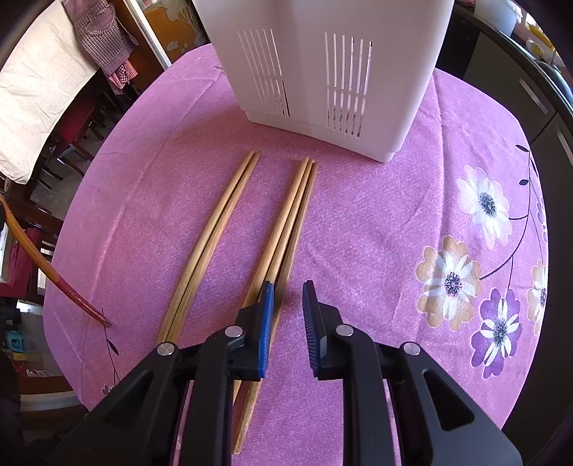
How much distance separates the camera from point <275, 408>? Round it. Don't use digits. Eleven centimetres
How much distance separates the camera from point <232, 213>? Round it. Don't use digits. Sixteen centimetres
How much distance separates the camera from point <141, 224>? Round it. Don't use digits. Seventeen centimetres
How much distance separates the camera from point <325, 262>? Round it. Don't use digits. Fourteen centimetres
How much distance separates the camera from point <409, 199>? Round it. Don't use digits. Fourteen centimetres
How much distance separates the camera from point <289, 425>? Round it. Don't use digits. Eleven centimetres
